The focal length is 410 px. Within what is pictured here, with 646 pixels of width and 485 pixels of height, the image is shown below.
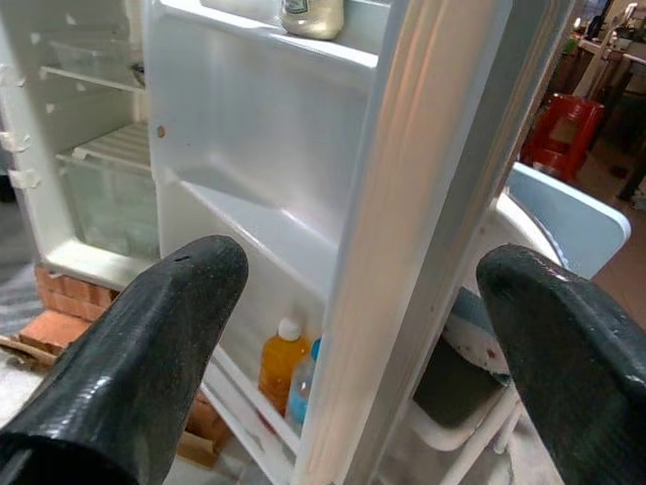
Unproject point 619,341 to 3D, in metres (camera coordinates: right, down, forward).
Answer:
(0.045, 0.016, 0.062)

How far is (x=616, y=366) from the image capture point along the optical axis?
6.0 cm

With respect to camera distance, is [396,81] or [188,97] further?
[188,97]

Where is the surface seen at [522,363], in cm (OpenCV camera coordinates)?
(4.1, 2.6, 8.4)

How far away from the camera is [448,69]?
8.99 inches

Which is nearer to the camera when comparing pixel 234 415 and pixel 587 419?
pixel 587 419

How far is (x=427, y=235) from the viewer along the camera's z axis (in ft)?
0.991

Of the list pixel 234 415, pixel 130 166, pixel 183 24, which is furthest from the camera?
pixel 130 166

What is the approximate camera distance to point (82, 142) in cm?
89.7

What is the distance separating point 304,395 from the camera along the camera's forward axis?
1.598ft

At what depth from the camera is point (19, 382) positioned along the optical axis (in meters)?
0.913

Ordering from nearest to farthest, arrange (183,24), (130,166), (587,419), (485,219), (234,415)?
(587,419) → (485,219) → (183,24) → (234,415) → (130,166)

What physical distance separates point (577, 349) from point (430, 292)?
0.907 feet

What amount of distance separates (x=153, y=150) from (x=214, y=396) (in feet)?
1.208

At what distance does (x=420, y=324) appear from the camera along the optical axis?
1.173 ft

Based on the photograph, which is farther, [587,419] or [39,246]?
[39,246]

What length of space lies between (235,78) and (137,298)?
1.450 feet

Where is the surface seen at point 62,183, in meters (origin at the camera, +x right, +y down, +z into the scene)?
(-0.563, -0.117, 0.878)

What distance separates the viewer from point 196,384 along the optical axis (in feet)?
0.256

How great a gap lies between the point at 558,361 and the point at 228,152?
506 millimetres

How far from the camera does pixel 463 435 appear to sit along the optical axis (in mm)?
559

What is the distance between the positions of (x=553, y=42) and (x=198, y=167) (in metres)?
0.431

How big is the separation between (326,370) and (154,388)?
304mm
